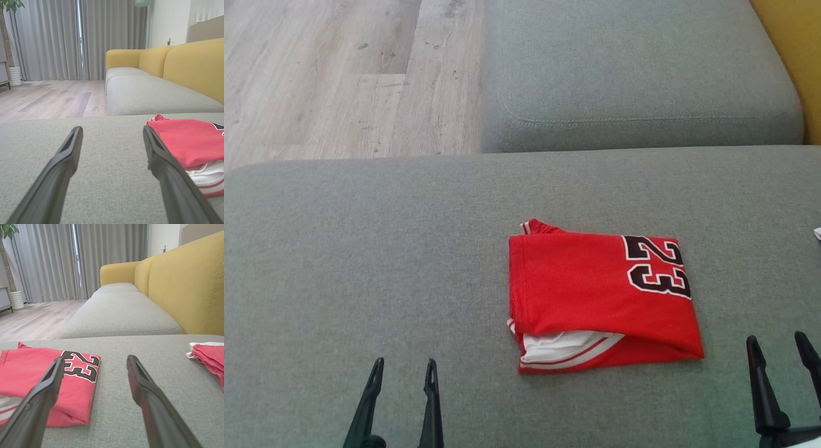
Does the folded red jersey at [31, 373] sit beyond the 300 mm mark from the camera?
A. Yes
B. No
B
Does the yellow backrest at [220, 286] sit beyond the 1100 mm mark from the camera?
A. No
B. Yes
A
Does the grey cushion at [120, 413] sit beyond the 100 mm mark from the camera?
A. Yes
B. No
A
